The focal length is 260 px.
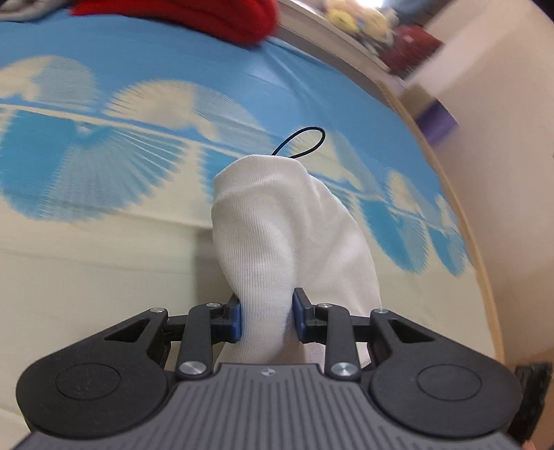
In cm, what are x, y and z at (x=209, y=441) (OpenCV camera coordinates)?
(-1.2, 4.1, 3.7)

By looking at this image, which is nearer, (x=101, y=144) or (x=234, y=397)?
(x=234, y=397)

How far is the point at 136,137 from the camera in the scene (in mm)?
297

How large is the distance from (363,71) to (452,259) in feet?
3.70

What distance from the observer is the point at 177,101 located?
369 millimetres

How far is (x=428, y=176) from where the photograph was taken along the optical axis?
857 millimetres

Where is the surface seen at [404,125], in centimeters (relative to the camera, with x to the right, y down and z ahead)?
(64.1, -50.6, 105.2)

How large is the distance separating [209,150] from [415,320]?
457 mm

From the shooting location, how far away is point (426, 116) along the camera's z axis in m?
1.18

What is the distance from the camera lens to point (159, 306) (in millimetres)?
216

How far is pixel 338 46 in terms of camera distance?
1.05 metres

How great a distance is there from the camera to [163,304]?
0.22 m

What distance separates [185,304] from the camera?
0.755 ft

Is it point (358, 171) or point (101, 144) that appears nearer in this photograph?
point (101, 144)

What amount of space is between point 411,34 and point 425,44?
5.18 inches

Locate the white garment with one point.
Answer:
(287, 235)

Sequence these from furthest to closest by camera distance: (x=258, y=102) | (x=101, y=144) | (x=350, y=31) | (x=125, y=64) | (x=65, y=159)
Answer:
(x=350, y=31) → (x=258, y=102) → (x=125, y=64) → (x=101, y=144) → (x=65, y=159)

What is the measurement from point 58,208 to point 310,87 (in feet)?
2.27
